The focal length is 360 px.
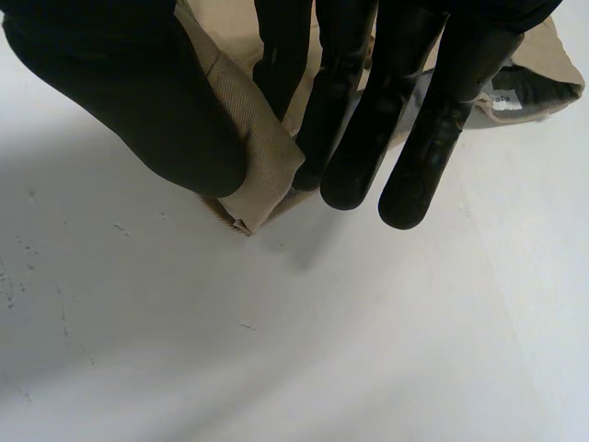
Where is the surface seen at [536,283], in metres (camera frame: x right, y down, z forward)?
(0.171, 0.045, 0.250)

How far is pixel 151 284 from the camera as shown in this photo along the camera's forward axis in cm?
13.7

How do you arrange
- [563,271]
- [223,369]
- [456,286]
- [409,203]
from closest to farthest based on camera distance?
[409,203], [223,369], [456,286], [563,271]

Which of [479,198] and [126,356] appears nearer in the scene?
[126,356]

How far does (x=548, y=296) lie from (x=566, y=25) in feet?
0.964

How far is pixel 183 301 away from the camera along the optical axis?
141 millimetres

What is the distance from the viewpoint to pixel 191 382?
0.137 m

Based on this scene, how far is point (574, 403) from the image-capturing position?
24.5cm

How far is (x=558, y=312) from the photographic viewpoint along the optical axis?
25.6cm

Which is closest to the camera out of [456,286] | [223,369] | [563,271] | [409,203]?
[409,203]

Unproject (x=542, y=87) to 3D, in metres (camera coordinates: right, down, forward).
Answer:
(0.202, -0.105, 0.288)

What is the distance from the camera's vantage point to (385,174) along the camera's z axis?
0.204 meters

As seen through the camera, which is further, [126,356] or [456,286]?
[456,286]

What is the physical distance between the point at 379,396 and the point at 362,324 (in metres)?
0.035

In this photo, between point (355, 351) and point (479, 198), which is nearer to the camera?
point (355, 351)

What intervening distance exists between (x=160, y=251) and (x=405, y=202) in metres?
0.092

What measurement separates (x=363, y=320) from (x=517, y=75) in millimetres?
240

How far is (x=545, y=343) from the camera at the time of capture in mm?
242

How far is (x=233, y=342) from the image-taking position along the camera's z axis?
5.79 inches

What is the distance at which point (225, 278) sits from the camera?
15.0 cm

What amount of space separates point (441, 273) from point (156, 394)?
160mm

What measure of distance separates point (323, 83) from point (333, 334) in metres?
0.110

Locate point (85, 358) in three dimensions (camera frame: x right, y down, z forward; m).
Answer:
(-0.071, 0.048, 0.124)
